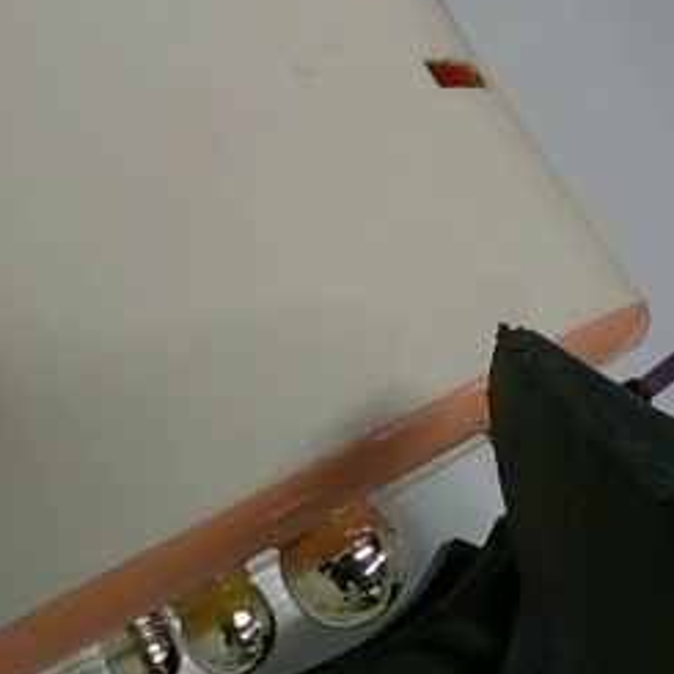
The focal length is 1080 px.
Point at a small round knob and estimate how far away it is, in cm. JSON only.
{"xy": [345, 565], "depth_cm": 19.1}
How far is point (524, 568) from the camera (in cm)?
13.2
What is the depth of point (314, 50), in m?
0.193
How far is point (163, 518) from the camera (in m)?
0.151
